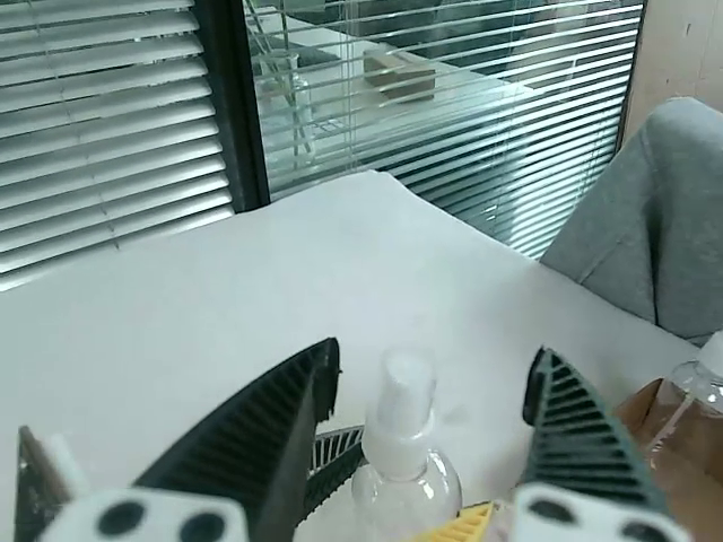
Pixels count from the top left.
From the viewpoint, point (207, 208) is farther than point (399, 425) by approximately 48.5cm.
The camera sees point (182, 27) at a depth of 54.9cm.
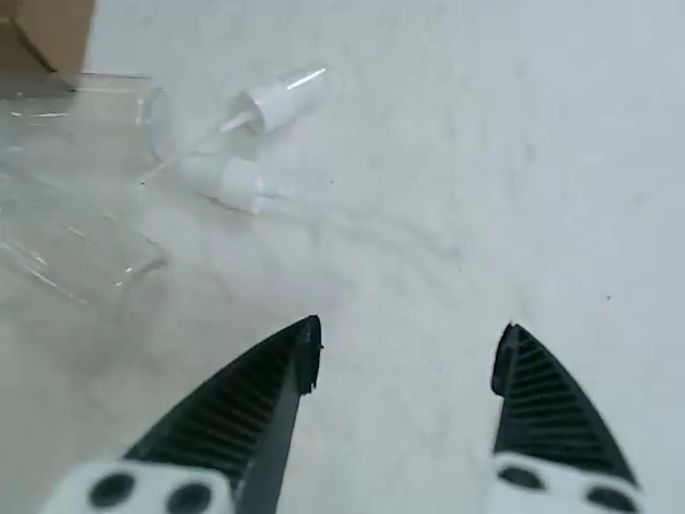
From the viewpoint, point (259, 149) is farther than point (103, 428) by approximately 3.2cm.
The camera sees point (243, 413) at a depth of 9.6cm.
